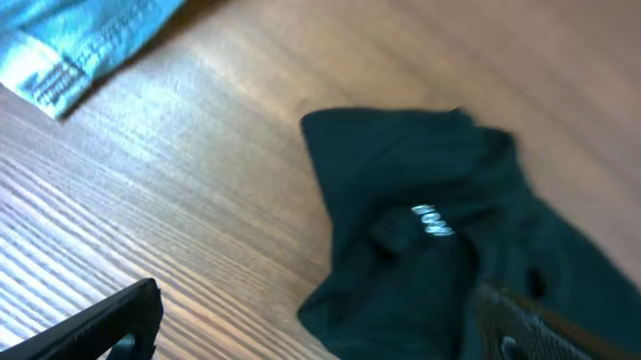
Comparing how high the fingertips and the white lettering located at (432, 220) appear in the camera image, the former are lower.
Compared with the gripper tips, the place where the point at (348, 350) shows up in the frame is lower.
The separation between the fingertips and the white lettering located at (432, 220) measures 17.9 centimetres.
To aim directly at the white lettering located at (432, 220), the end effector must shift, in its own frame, down.
